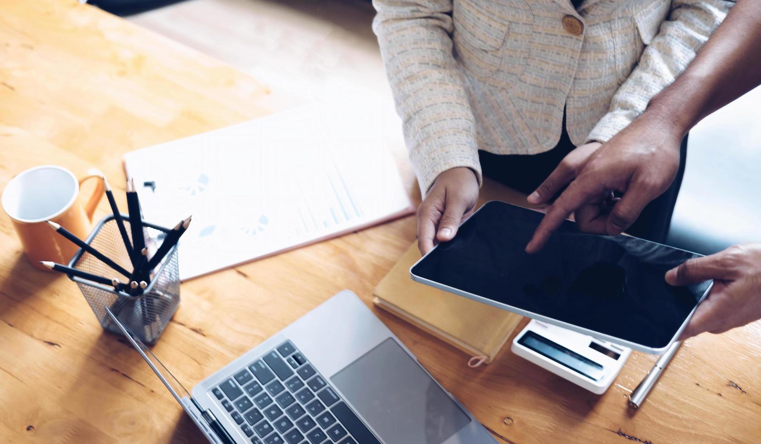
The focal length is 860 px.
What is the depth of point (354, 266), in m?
0.874
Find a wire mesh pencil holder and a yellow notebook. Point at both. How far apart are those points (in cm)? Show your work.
Wire mesh pencil holder: at (126, 306), depth: about 78.1 cm
Yellow notebook: at (444, 311), depth: about 81.6 cm
Offset in the image plane: about 29.2 cm
Depth offset = 81.6 - 78.1 = 3.5 cm
Distance = sqrt(offset in the image plane^2 + depth offset^2) = sqrt(29.2^2 + 3.5^2) = 29.4 cm
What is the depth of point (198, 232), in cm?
89.6
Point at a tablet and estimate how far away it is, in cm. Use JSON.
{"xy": [565, 277], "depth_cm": 74.0}
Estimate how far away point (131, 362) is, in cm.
80.3
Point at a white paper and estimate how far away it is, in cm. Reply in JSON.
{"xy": [270, 183], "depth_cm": 94.3}
